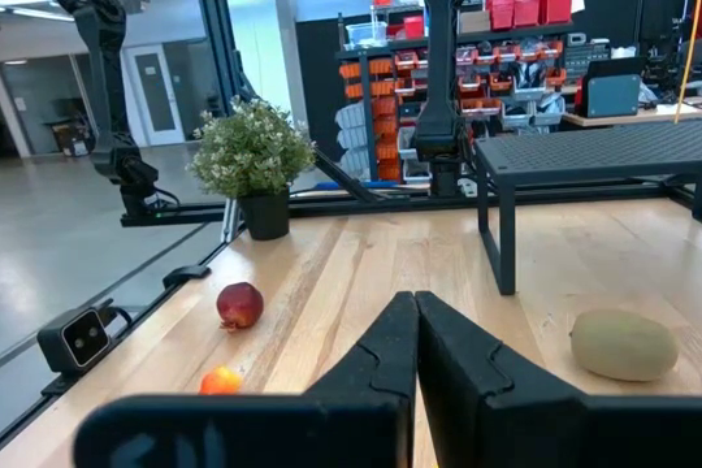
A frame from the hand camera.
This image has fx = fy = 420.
Input: Let me know whether the fruit located at (x=624, y=349) exceeds 4 cm in width. Write 1 for yes and 0 for no.
Output: 1
